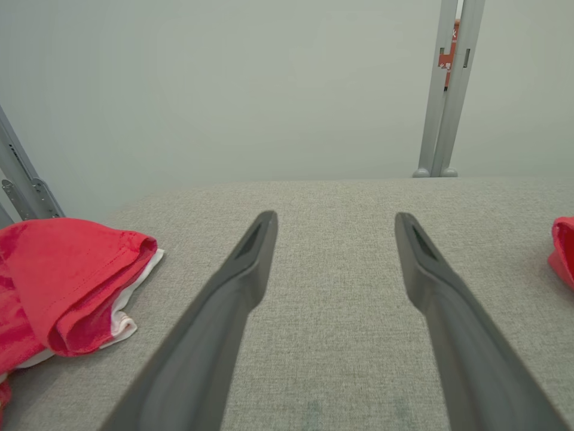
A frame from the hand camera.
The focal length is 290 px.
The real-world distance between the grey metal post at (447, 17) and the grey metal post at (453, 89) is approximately 134 mm.
